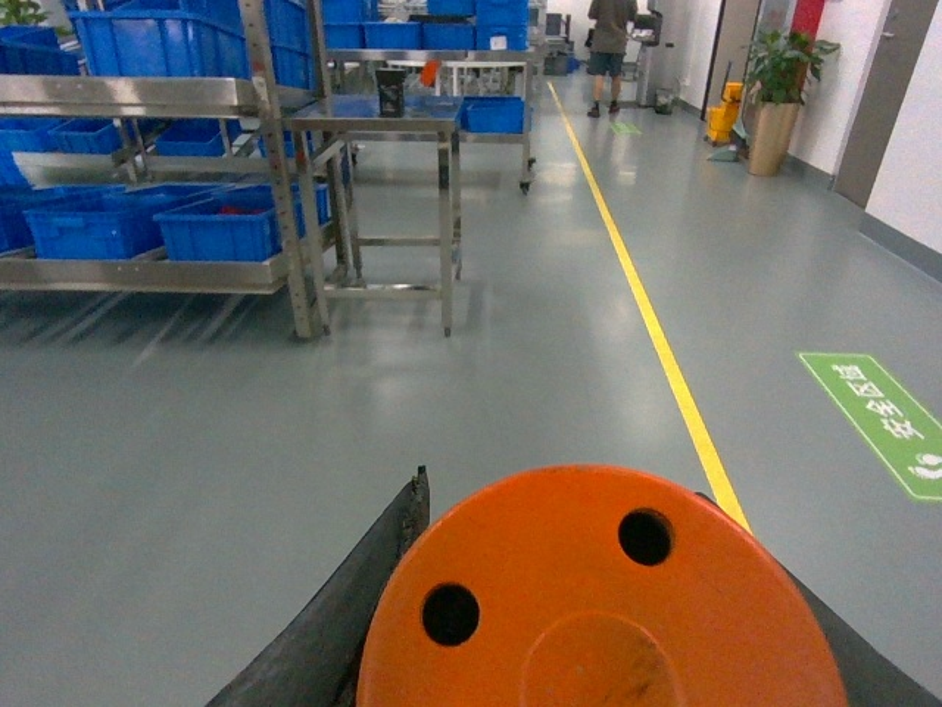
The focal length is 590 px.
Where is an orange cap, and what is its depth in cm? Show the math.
Location: (595, 604)
Endpoints: (386, 586), (795, 586)
Size in the image = 795 - 386 = 409 px
Actual size ≈ 4.9 cm
Distance from the camera = focal length · actual size / size in the image = 590 · 4.9 / 409 = 7.1 cm
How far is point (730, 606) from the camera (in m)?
0.071
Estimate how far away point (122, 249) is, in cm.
199.1
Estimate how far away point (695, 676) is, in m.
0.068
